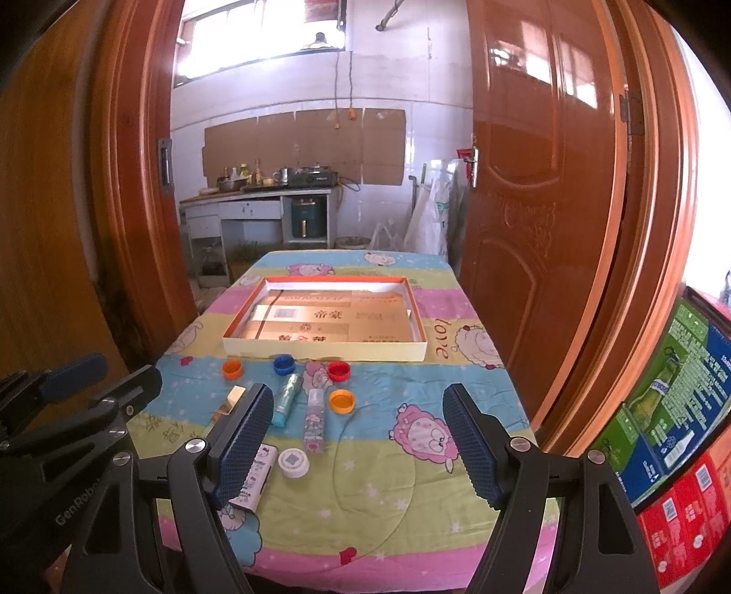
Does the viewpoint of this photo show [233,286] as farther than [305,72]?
No

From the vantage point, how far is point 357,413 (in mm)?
314

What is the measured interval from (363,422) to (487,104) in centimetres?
114.7

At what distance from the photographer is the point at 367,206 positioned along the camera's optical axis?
7.170ft

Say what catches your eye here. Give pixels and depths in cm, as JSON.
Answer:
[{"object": "glossy wooden door", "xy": [543, 151], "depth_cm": 53.5}]

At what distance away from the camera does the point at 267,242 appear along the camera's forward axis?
217.9 cm

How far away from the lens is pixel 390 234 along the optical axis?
156.3 centimetres

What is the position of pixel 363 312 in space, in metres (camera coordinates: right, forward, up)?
(0.007, 0.504, 0.001)

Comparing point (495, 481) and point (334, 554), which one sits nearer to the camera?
point (495, 481)

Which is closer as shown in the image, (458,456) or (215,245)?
(458,456)

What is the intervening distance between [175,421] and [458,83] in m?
2.660

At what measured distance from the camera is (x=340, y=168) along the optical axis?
2.084 m

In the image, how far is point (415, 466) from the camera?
0.252 m

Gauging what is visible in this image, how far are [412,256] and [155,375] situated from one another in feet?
2.488

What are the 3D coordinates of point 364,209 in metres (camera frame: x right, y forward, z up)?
(0.038, 2.200, 0.839)

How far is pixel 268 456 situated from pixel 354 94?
8.004 ft

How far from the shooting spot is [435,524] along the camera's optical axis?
19.3 centimetres

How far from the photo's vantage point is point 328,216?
6.032ft
